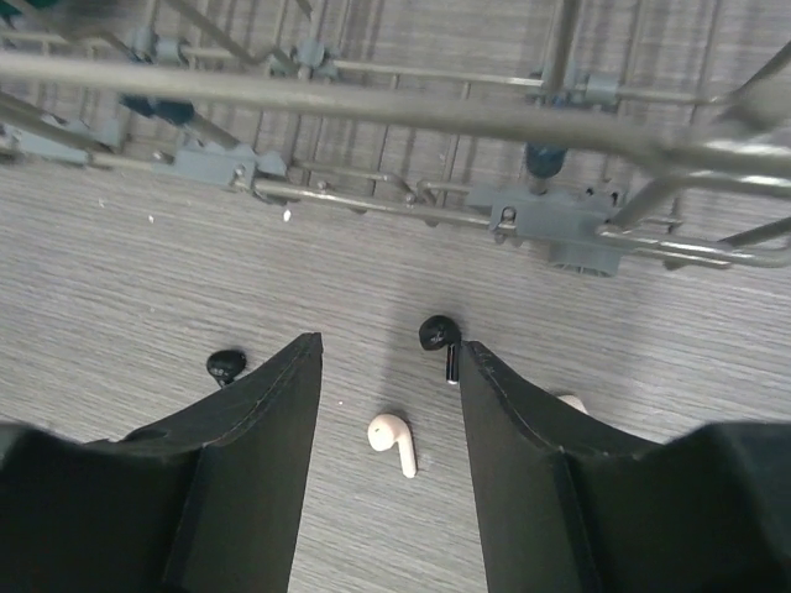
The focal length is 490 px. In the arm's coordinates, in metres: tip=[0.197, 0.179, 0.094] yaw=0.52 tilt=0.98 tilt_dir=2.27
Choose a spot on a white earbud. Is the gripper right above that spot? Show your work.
White earbud: at (388, 431)
Where the gripper would land: (430, 348)
Gap right in the picture ~ -0.019 m
Gap up in the picture ~ -0.037 m
Picture right, in the arm's axes = (cos(yaw), sin(yaw)) = (cos(0.52), sin(0.52)) = (0.868, 0.497)
Picture up, in the arm's axes = (-sin(yaw), cos(yaw)) = (-0.497, 0.868)
Move = gap right * picture right + gap up * picture up = -0.019 * (0.868, 0.497) + (-0.037) * (-0.497, 0.868) = (0.002, -0.042) m
New position = tip + move = (0.197, 0.179) + (0.002, -0.042) = (0.199, 0.137) m
Distance to move = sqrt(0.002**2 + (-0.042)**2) = 0.042 m
Lined up (within 0.02 m)? 0.042 >= 0.02, so no
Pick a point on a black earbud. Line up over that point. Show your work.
Black earbud: at (226, 365)
Where the gripper would land: (430, 348)
Gap right in the picture ~ -0.101 m
Gap up in the picture ~ -0.009 m
Picture right, in the arm's axes = (cos(yaw), sin(yaw)) = (cos(0.52), sin(0.52)) = (0.868, 0.497)
Picture up, in the arm's axes = (-sin(yaw), cos(yaw)) = (-0.497, 0.868)
Move = gap right * picture right + gap up * picture up = -0.101 * (0.868, 0.497) + (-0.009) * (-0.497, 0.868) = (-0.083, -0.058) m
New position = tip + move = (0.197, 0.179) + (-0.083, -0.058) = (0.114, 0.121) m
Distance to move = sqrt((-0.083)**2 + (-0.058)**2) = 0.101 m
Already lined up (within 0.02 m)? 0.101 >= 0.02, so no
